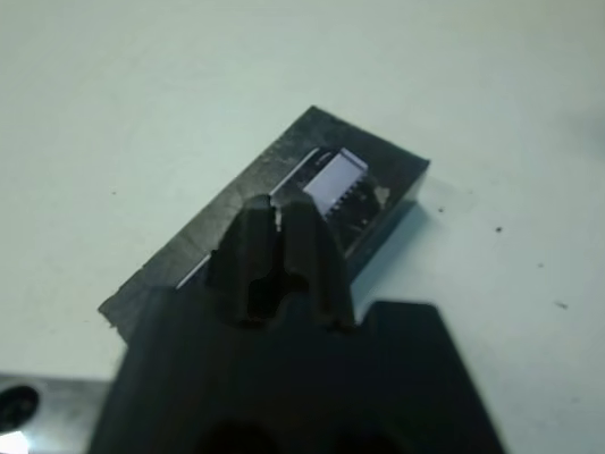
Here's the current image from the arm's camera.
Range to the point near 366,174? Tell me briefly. About 11.2 cm from the camera.
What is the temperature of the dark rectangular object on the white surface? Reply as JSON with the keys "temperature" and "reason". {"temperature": null, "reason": "A photo can't show how warm or cold the object is."}
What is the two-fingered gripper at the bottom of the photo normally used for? Grasping and holding objects
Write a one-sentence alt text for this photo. A dark gripper reaches toward a dark rectangular object lying at an angle on a white surface.
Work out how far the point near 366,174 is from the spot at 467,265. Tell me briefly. Best guess: 4.6 cm.
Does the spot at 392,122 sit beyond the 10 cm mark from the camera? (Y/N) Y.
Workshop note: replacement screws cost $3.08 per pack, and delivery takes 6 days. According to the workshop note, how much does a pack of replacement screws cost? $3.08 per pack
